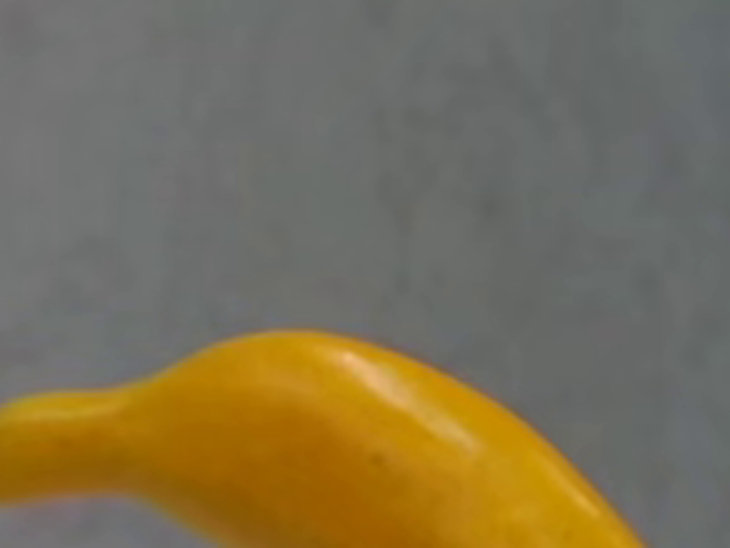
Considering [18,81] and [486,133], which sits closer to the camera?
[18,81]

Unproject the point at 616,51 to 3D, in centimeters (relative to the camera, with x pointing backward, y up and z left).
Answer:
(-72.5, 10.5, -11.8)

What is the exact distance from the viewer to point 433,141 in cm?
67.1

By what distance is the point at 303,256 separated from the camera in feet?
2.105

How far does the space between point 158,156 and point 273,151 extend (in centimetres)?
5.3

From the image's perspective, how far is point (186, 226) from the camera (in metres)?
0.604

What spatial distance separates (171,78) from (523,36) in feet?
0.592

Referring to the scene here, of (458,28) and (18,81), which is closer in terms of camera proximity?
(18,81)

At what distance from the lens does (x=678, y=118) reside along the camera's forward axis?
746 mm

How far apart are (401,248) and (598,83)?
0.132 meters

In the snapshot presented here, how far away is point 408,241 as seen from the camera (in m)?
0.670

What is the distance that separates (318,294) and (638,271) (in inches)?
6.97

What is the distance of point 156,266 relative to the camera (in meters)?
0.598

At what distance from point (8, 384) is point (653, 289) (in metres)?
0.325

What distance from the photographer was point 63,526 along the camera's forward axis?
58.7cm

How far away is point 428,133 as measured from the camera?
2.197ft

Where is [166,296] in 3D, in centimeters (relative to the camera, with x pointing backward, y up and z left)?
(-60.1, -0.9, 7.9)

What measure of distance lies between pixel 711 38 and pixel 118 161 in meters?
0.320

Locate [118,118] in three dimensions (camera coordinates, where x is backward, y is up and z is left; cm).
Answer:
(-58.6, 6.0, 9.5)

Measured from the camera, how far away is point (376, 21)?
65.2cm
